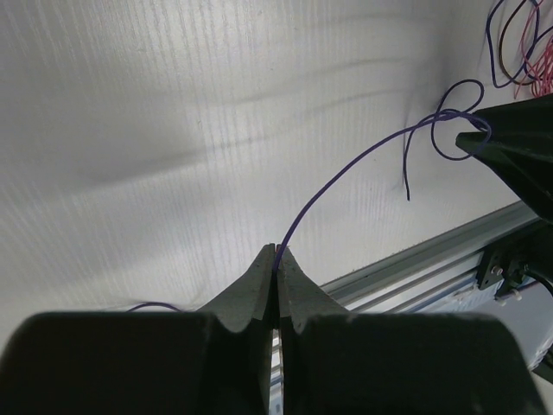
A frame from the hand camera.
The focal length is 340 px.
**Question:** Checking: how far is point (386, 164) from my camera right now?
(A) 24.6 centimetres
(B) 106.8 centimetres
(C) 222.3 centimetres
(D) 51.3 centimetres
**Answer:** (A) 24.6 centimetres

**Question:** Say which is nearer to the lens: point (164, 26) or point (314, 181).
(A) point (164, 26)
(B) point (314, 181)
**Answer:** (A) point (164, 26)

**Question:** Give me the depth of point (139, 175).
(A) 30.9 centimetres
(B) 17.8 centimetres
(C) 53.8 centimetres
(D) 10.2 centimetres
**Answer:** (B) 17.8 centimetres

**Question:** In this picture, how far from the camera is point (305, 86)?
(A) 36.3 centimetres
(B) 19.0 centimetres
**Answer:** (B) 19.0 centimetres

**Question:** Tell me by how much point (18, 296) is farther from the camera than point (144, 33).
(A) 6.1 centimetres
(B) 3.7 centimetres
**Answer:** (B) 3.7 centimetres

